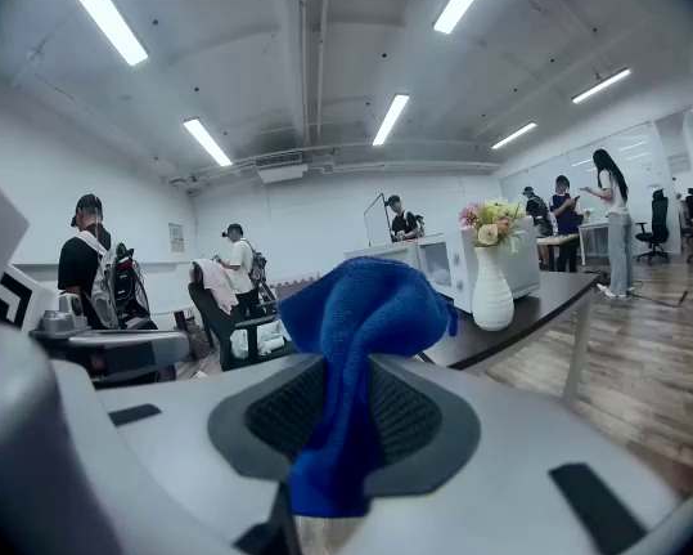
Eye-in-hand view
Check: point (316, 137) nearer than 800 cm to camera? Answer: Yep
How far away does point (400, 157) sit from the point where this was shot, in centimeters? Answer: 391
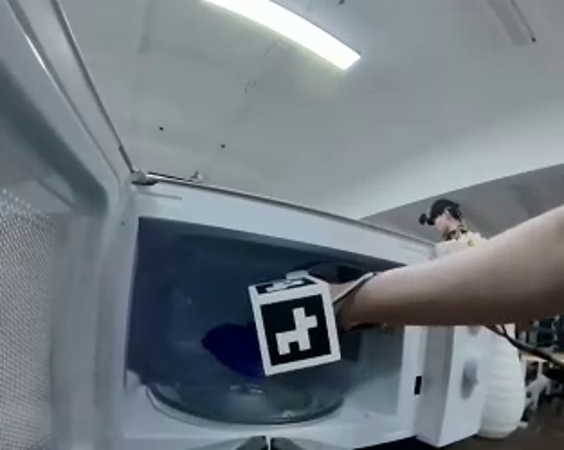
Check: point (278, 137) nearer than 200 cm to camera? Answer: Nope
How far away does point (29, 369) sit from the point where this was shot, in centimeters? Answer: 8
